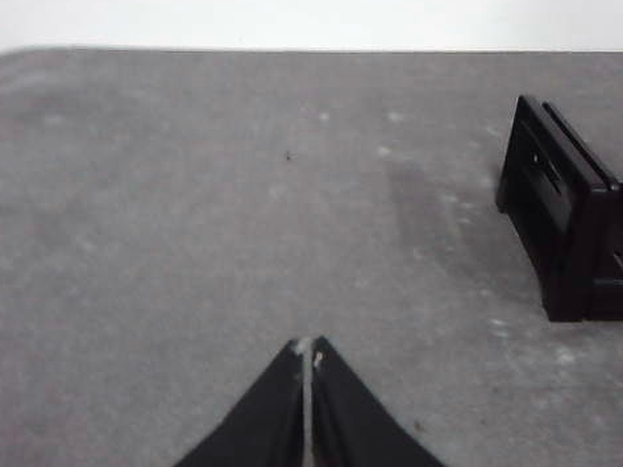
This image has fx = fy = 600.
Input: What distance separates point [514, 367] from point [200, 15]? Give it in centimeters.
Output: 55.5 centimeters.
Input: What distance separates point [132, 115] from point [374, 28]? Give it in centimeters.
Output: 31.3 centimeters.
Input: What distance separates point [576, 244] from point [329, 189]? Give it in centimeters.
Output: 17.8 centimeters.
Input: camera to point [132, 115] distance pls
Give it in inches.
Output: 20.8 inches.
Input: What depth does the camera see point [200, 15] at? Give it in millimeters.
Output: 684 millimeters.
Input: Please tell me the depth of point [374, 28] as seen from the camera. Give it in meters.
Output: 0.690 meters.
